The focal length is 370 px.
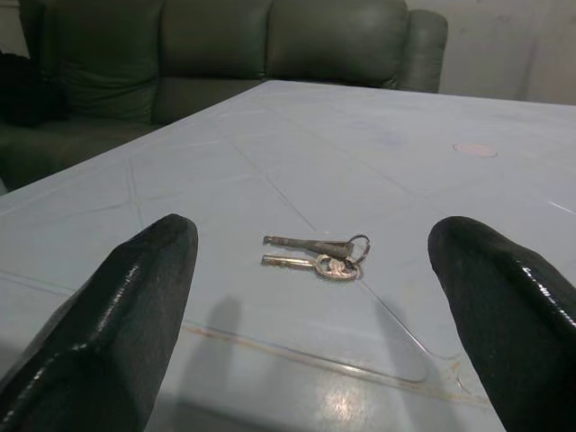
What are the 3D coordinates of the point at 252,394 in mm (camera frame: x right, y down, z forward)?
(-14, 72, 144)

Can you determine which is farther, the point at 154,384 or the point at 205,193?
the point at 205,193

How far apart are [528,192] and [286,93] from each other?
1.651 ft

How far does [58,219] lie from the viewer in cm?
25.1

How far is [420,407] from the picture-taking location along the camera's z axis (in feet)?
0.467

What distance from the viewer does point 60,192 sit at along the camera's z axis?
0.940 ft

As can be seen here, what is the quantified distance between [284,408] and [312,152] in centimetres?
30.2

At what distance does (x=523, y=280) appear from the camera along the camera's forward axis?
6.7cm

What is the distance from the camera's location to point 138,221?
25.3cm

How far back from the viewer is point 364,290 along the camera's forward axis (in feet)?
0.661

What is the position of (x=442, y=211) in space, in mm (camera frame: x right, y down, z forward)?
(124, -1, 290)

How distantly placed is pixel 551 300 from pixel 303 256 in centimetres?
16.7

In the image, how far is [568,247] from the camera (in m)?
0.250

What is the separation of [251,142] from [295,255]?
0.230m

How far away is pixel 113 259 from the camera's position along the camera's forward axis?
0.070m

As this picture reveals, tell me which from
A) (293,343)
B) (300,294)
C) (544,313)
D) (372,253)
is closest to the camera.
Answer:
(544,313)

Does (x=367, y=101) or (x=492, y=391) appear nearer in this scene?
(x=492, y=391)

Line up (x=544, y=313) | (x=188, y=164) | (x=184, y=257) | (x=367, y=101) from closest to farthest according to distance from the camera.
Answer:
(x=544, y=313)
(x=184, y=257)
(x=188, y=164)
(x=367, y=101)

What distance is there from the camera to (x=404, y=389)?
14.9 cm

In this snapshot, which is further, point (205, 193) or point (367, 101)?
point (367, 101)

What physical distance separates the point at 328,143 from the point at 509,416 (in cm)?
38.9

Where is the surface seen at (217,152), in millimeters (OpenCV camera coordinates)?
(-74, -64, 389)

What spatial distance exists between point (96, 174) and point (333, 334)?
0.257 m
